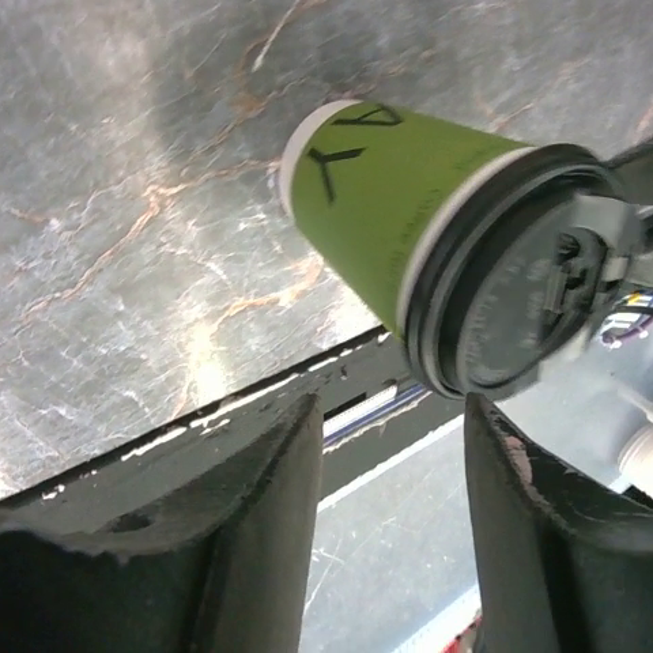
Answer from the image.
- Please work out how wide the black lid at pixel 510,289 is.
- 8.3 centimetres.
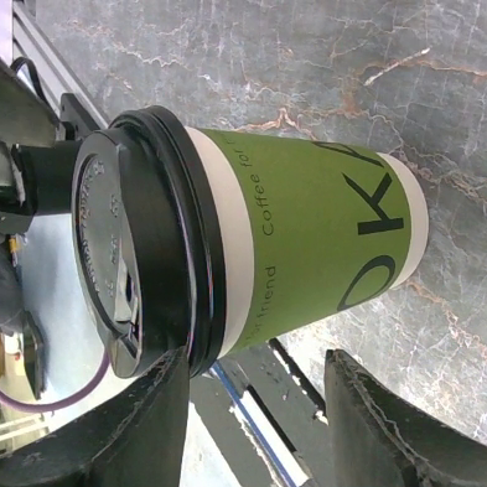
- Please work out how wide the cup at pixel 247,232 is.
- 6.6 centimetres.
